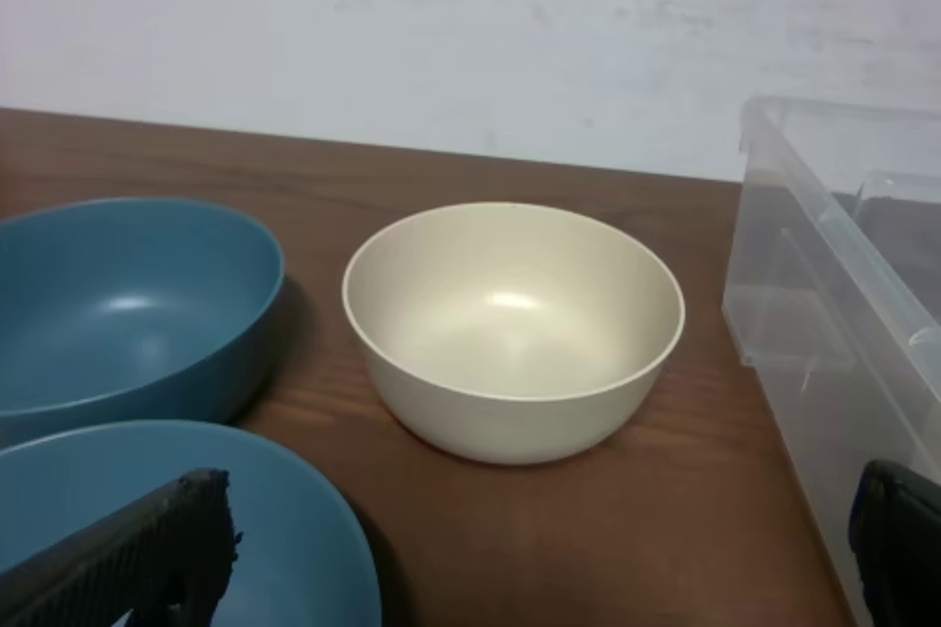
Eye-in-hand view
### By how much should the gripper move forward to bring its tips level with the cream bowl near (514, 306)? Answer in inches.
About 10.9 in

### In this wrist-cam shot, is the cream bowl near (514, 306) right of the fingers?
No

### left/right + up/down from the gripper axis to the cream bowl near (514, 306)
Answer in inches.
0.4 in left, 4.9 in down

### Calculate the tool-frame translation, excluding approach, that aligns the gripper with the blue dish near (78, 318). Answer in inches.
9.9 in left, 4.3 in down

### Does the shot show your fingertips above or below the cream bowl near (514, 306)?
Below

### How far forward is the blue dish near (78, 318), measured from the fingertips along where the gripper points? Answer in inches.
About 9.3 in

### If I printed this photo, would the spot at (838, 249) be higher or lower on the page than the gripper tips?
Higher

